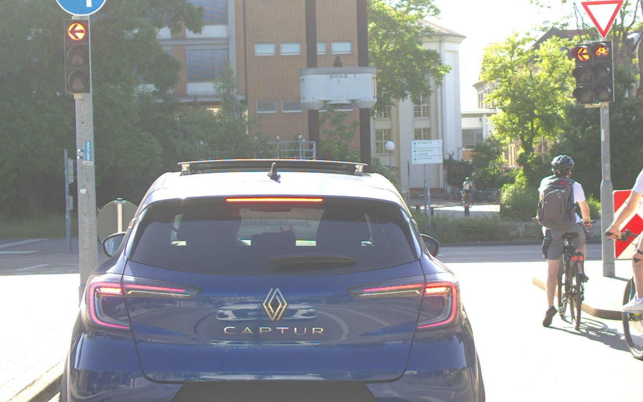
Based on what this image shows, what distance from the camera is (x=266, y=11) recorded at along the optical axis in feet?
260

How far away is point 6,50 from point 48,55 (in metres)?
1.70

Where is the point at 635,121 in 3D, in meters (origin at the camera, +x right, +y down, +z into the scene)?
(9.85, -2.48, 39.32)

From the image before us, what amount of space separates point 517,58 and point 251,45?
1686 cm

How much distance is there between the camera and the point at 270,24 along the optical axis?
79.4 meters

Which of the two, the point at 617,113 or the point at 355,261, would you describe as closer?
the point at 355,261

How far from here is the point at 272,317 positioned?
4814mm

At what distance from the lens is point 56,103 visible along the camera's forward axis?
5158 centimetres

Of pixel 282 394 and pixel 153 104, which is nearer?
pixel 282 394

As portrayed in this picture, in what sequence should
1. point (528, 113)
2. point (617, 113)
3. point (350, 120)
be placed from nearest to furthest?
point (617, 113) < point (350, 120) < point (528, 113)

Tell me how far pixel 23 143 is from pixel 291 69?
30.6m

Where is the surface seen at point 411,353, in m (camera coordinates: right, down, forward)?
(0.36, 0.60, 4.95)

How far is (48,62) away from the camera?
53148 mm

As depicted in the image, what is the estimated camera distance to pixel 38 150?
51182 millimetres

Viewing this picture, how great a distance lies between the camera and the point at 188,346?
193 inches

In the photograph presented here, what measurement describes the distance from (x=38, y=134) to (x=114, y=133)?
11709 millimetres

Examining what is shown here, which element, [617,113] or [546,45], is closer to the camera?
[617,113]

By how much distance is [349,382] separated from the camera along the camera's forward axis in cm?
487

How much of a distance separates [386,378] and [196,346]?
750 mm

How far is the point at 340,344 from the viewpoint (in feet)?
16.1

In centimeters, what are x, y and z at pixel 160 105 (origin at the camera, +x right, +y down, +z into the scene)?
(-821, -486, 6391)

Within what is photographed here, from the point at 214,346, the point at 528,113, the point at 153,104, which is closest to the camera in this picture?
the point at 214,346

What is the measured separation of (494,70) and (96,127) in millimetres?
34271
